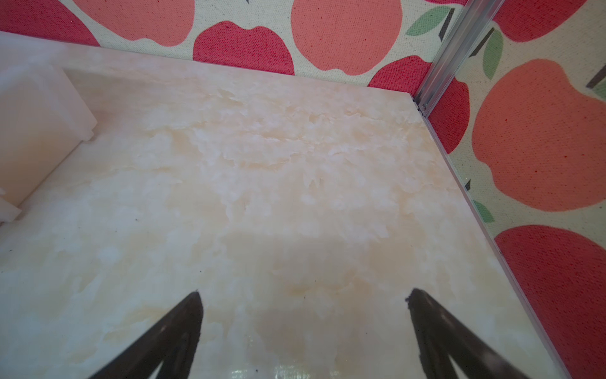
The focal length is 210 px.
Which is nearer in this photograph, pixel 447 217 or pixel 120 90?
pixel 447 217

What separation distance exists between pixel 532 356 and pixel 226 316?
259 mm

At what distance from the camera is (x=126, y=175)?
0.215 metres

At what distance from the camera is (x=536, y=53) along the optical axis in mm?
262

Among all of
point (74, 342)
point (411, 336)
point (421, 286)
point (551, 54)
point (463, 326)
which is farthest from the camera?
point (551, 54)

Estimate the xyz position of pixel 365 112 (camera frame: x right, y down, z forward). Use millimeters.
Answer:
(106, -121, 357)

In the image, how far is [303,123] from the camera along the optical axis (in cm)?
31.2

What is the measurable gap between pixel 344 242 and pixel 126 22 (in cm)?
47.1

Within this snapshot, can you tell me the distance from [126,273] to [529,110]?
46.6 centimetres

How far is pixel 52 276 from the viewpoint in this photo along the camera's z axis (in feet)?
0.522

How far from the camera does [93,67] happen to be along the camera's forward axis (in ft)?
1.001

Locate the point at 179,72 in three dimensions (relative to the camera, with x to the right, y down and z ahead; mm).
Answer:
(-194, -172, 332)

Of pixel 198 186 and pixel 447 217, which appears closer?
pixel 198 186

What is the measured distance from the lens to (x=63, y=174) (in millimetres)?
204

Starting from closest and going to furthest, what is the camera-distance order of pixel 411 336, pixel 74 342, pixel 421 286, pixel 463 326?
1. pixel 463 326
2. pixel 74 342
3. pixel 411 336
4. pixel 421 286

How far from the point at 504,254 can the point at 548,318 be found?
0.240ft

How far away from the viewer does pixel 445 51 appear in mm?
356

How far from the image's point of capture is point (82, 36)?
37.1 cm

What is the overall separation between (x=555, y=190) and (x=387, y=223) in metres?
0.200

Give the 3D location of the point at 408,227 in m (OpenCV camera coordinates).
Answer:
(0.119, 0.039, 0.241)

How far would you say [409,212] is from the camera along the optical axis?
0.831ft

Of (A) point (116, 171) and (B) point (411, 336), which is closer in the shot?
(B) point (411, 336)

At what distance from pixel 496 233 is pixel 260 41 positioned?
0.461 m
